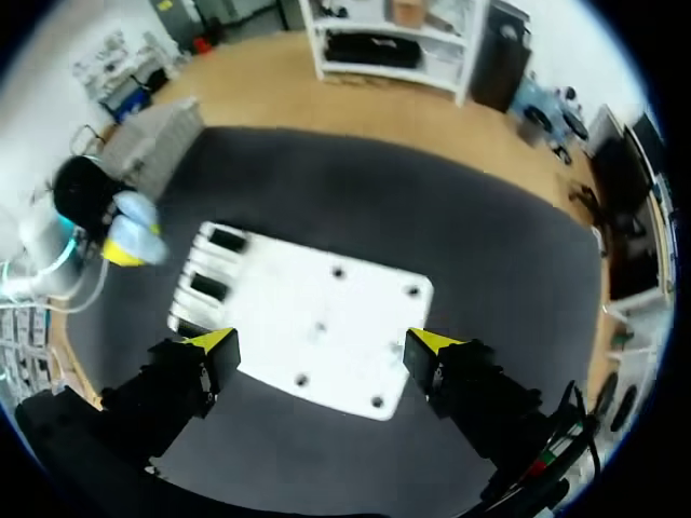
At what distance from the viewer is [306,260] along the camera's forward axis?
24.9 centimetres

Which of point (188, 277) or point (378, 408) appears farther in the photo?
point (188, 277)

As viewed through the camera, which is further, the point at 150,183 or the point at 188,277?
the point at 150,183

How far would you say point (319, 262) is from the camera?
247mm

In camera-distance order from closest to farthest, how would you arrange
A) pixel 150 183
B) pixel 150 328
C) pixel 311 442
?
pixel 311 442, pixel 150 328, pixel 150 183

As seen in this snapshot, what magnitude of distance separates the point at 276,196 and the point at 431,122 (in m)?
1.43

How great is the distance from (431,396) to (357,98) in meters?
1.75

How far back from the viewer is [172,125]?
299 mm

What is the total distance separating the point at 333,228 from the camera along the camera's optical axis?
263mm

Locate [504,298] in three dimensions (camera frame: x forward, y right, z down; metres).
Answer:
(0.210, 0.206, 0.055)

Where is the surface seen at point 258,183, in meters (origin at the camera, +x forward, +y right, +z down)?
(0.298, -0.101, -0.095)

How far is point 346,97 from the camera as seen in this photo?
1391 mm

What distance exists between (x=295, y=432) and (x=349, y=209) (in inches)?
10.63

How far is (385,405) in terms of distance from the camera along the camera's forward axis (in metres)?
0.19

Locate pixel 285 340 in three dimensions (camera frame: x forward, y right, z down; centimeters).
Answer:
(22.5, -4.8, 9.3)

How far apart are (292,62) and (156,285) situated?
245.1cm

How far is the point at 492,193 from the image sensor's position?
25.1 cm

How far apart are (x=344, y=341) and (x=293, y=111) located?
5.361ft

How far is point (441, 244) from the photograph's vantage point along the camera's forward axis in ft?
0.79

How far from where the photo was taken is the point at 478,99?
4.158 ft

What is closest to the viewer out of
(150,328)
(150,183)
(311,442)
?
(311,442)

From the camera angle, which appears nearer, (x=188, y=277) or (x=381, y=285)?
(x=381, y=285)

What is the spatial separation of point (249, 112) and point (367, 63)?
1.01 metres
